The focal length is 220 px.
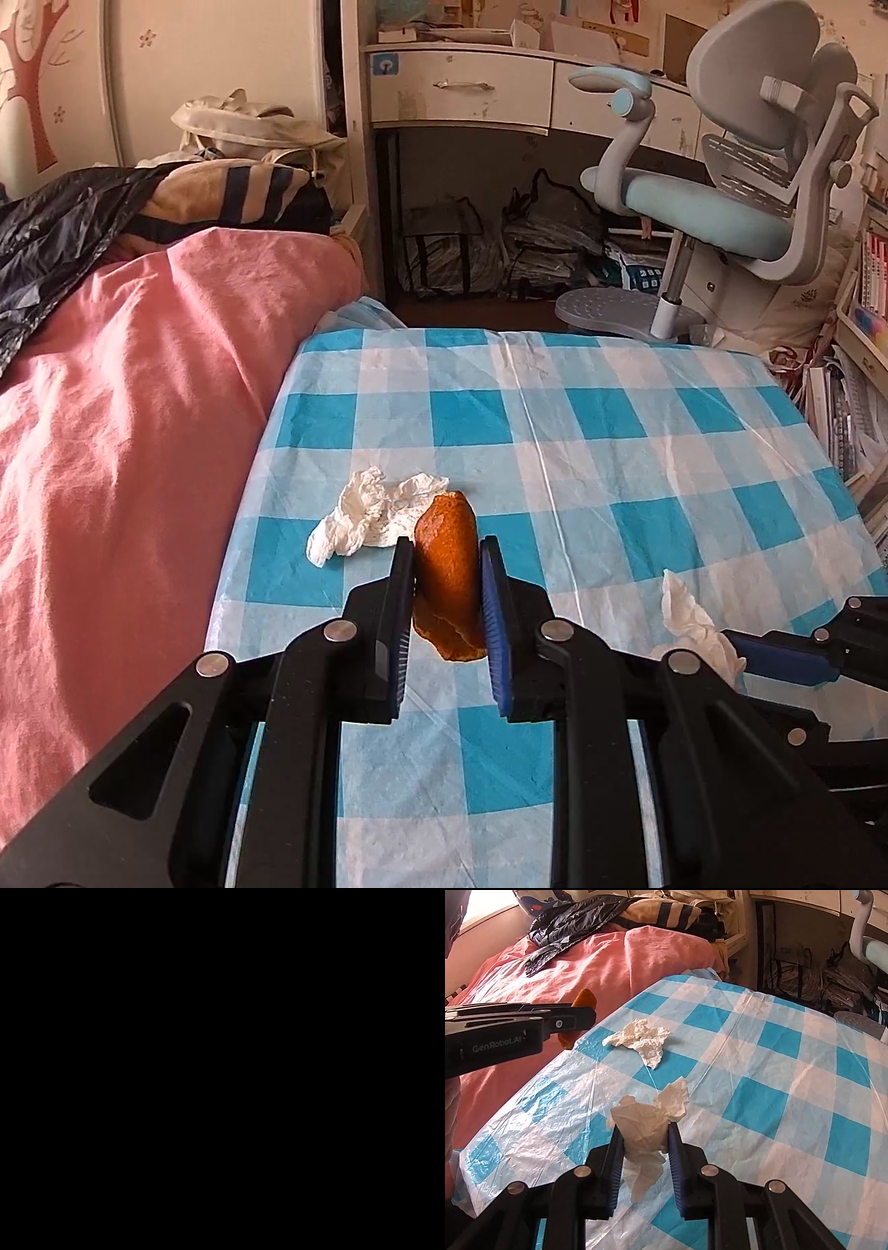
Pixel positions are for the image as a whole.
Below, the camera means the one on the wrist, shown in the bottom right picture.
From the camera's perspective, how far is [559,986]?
36.9cm

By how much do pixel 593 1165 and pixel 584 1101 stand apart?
0.539 feet

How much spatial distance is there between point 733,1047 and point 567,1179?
9.18 inches

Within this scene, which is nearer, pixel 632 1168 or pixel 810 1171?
pixel 632 1168

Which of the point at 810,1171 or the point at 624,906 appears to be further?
the point at 624,906

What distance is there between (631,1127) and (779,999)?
31.8 cm

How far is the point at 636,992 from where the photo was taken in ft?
1.29

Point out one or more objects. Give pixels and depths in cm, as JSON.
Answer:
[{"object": "held tissue", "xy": [646, 1133], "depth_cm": 11.5}]

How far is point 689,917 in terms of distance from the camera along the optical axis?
54.0cm

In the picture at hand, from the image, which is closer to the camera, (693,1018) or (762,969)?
(693,1018)

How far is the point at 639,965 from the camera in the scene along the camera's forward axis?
414mm

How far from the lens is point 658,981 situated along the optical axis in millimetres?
409

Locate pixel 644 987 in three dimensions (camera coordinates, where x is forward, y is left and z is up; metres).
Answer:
(0.401, 0.040, 0.158)

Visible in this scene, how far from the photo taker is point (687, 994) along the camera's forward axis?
0.35m

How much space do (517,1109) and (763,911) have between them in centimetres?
131.6

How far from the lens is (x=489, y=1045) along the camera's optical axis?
72 mm

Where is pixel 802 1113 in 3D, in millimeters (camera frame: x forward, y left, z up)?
(181, -133, -40)

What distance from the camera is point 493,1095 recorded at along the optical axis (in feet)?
0.79
